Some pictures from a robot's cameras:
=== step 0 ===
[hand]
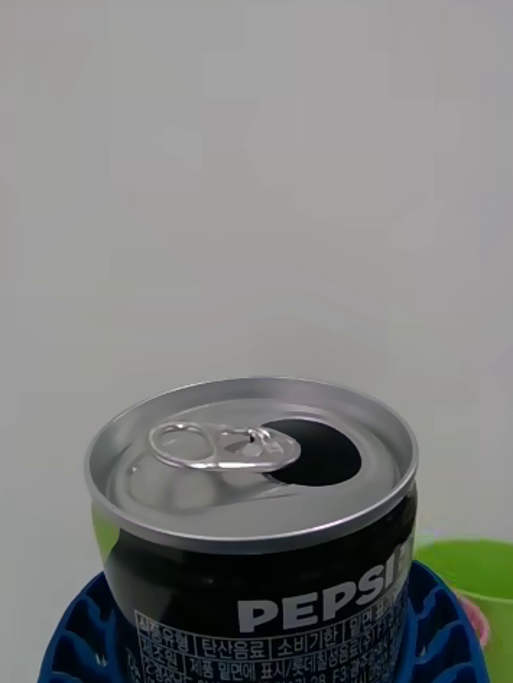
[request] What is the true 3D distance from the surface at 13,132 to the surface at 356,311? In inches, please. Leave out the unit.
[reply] 14.0
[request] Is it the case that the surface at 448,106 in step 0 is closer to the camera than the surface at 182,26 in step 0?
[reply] no
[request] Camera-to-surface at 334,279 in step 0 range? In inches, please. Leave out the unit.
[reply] 23.2
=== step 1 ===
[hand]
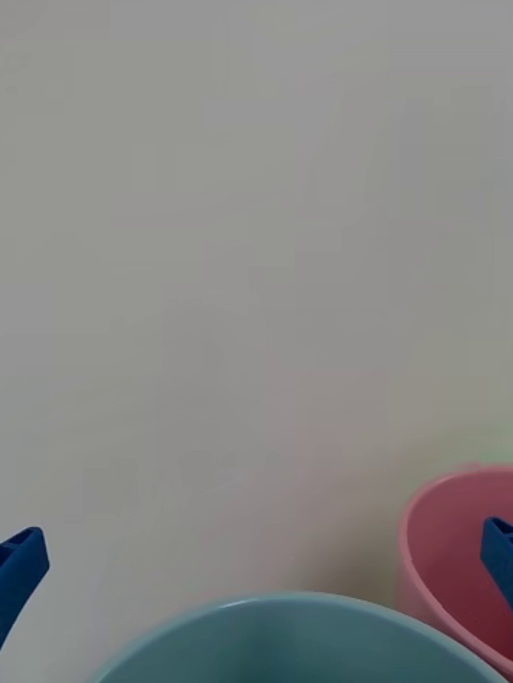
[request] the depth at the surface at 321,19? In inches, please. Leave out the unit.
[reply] 11.5
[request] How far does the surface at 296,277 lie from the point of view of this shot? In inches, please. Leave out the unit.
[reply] 12.1
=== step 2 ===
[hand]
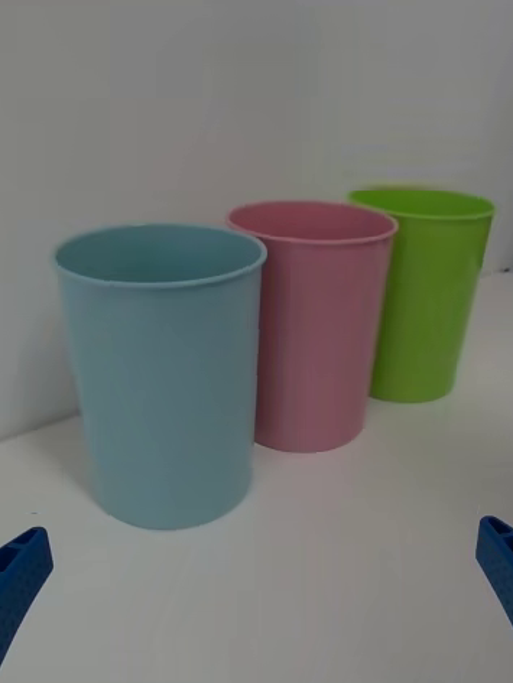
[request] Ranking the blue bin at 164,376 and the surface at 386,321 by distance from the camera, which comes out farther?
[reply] surface at 386,321
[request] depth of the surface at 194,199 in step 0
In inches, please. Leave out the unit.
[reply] 19.9
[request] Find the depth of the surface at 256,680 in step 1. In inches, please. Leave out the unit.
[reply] 8.7
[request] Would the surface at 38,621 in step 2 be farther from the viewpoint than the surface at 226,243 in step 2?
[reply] no
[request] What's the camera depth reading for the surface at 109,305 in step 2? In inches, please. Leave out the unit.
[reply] 15.1
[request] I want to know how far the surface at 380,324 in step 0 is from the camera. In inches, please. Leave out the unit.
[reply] 24.5
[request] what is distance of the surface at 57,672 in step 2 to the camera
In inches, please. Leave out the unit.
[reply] 14.1
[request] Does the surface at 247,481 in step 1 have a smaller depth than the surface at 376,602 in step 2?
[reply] yes
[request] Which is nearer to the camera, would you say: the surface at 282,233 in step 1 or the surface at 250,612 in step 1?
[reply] surface at 250,612 in step 1
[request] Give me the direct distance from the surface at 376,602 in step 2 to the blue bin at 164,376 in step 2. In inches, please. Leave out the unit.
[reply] 9.0
